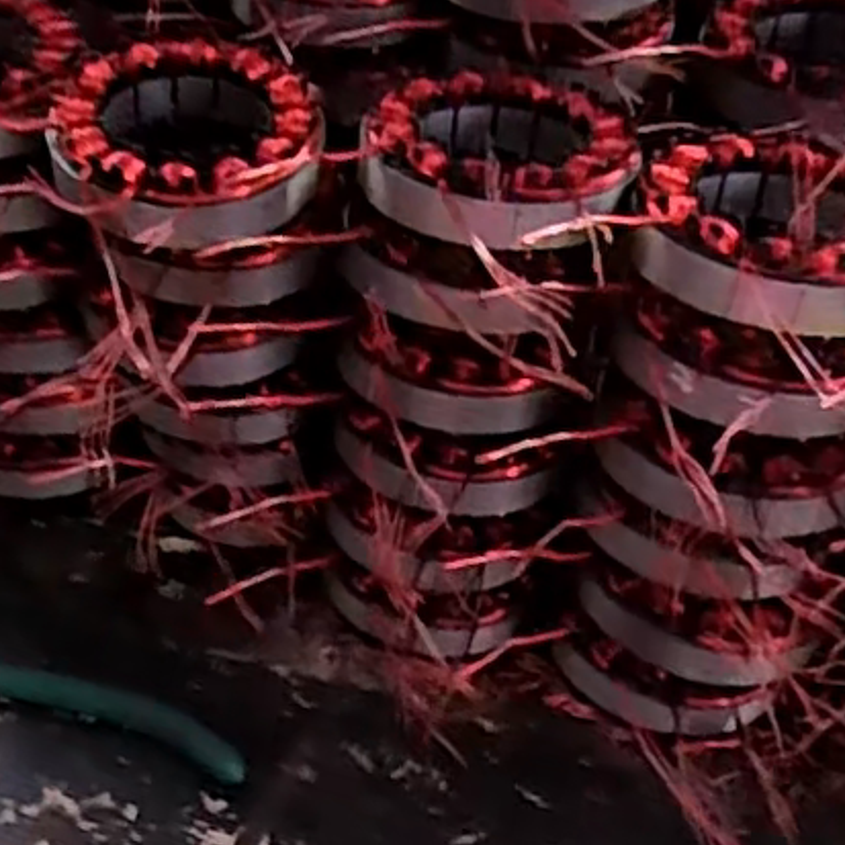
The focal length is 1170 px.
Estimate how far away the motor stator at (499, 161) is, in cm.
37.6
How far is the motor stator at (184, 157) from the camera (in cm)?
38.0
